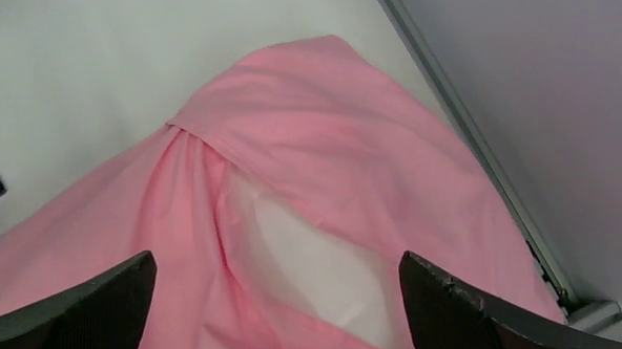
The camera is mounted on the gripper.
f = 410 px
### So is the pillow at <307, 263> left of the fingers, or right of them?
right

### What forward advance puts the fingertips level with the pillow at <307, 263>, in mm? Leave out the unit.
100

